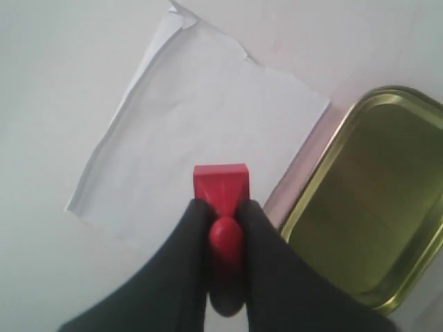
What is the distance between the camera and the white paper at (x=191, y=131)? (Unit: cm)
21.7cm
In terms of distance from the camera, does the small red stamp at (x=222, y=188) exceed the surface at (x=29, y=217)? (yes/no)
no
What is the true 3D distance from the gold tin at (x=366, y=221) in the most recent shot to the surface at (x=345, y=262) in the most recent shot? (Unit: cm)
2.8cm
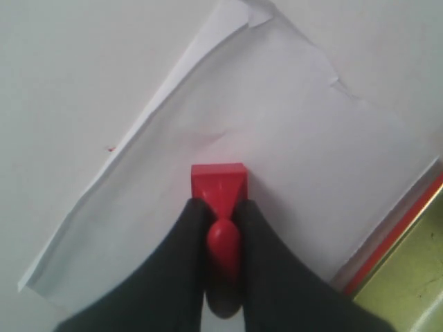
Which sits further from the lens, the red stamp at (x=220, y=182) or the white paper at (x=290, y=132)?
the white paper
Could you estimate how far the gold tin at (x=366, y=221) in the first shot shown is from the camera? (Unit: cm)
21.0cm
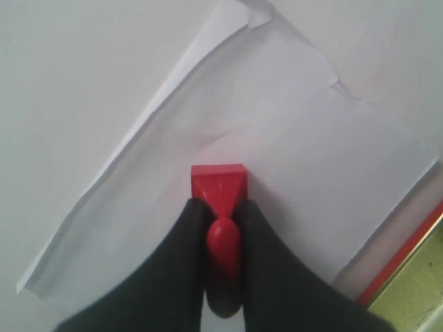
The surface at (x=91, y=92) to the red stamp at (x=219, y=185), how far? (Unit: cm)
5.2cm
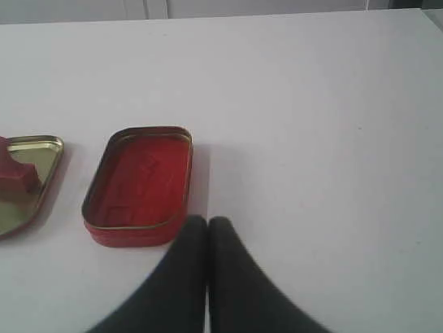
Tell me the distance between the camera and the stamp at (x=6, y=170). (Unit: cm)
37.7cm
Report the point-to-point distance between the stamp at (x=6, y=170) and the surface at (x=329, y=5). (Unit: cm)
74.6cm
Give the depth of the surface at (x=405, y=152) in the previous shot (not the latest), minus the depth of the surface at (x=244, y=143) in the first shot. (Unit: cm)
-9.2cm
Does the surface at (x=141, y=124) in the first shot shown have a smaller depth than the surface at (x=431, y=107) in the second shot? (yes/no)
no
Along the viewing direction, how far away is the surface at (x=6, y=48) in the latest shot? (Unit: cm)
64.3cm
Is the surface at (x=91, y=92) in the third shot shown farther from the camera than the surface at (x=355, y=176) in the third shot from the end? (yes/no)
no
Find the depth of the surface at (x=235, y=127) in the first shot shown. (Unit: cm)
21.4cm
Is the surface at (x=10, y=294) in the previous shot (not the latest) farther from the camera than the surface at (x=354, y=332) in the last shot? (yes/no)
no
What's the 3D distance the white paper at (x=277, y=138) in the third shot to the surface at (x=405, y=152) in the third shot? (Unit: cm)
4.6cm
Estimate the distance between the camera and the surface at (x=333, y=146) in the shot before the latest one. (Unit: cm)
12.1cm
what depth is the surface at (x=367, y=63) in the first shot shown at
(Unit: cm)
20.4cm
